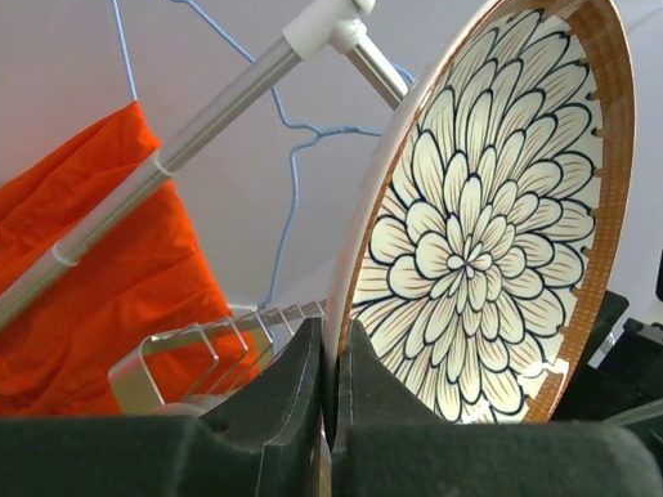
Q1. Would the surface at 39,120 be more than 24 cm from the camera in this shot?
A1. yes

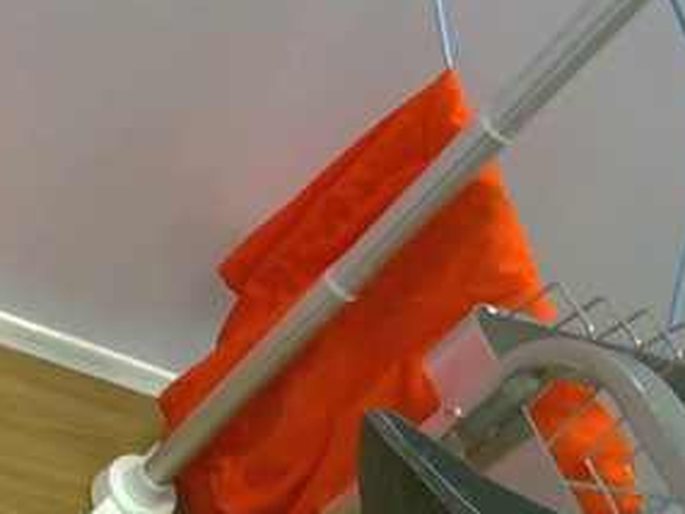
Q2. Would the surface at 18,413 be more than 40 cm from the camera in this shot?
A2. yes

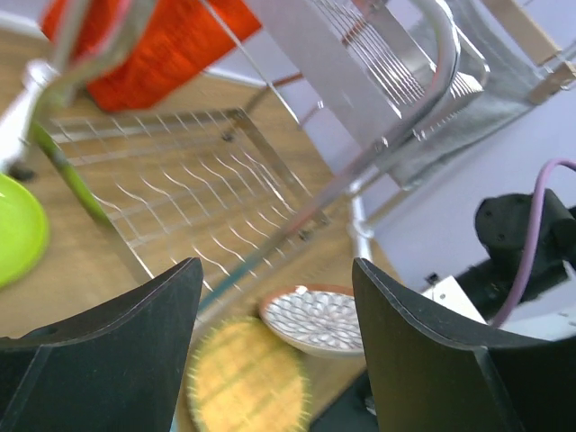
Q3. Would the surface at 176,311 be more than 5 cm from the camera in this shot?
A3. yes

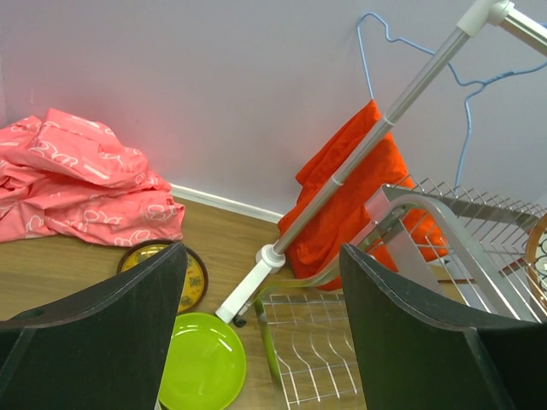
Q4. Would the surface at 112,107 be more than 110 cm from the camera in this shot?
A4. no

